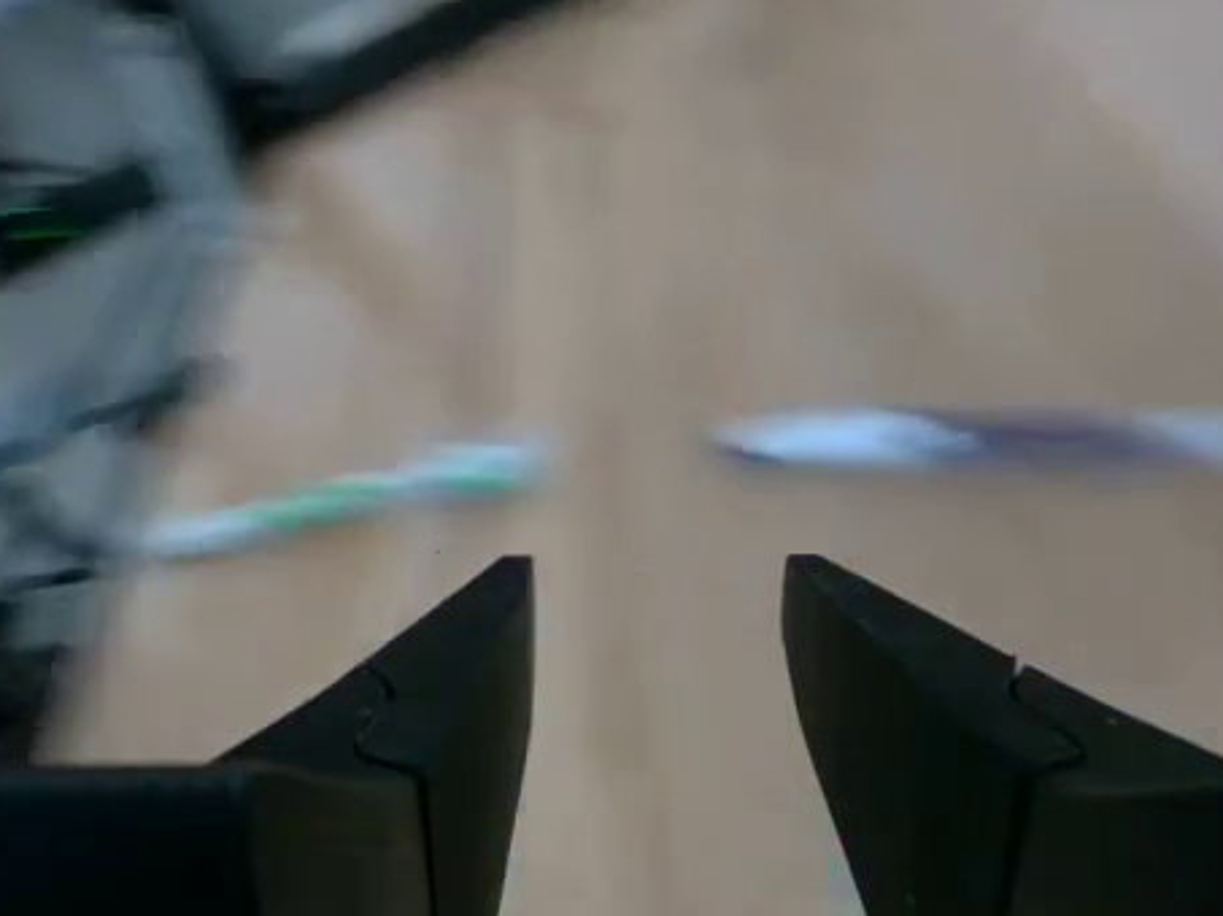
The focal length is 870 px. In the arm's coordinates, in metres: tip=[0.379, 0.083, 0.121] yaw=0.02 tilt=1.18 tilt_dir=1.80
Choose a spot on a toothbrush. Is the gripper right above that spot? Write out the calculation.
Toothbrush: at (481, 471)
Going straight down, the gripper lands at: (872, 870)
Gap right in the image ≈ -0.099 m
Gap up in the image ≈ 0.142 m
Image right, in the arm's axes = (cos(yaw), sin(yaw)) = (cos(0.02), sin(0.02)) = (1.000, 0.020)
Image up, in the arm's axes = (-sin(yaw), cos(yaw)) = (-0.020, 1.000)
Move = gap right × image right + gap up × image up = -0.099 × (1.000, 0.020) + 0.142 × (-0.020, 1.000) = (-0.102, 0.140) m
Goal = tip + move = (0.379, 0.083) + (-0.102, 0.140) = (0.277, 0.223) m
Length of the move = √((-0.102)² + 0.140²) = 0.173 m
Lined up (within 0.02 m)? 0.173 ≥ 0.02, so no
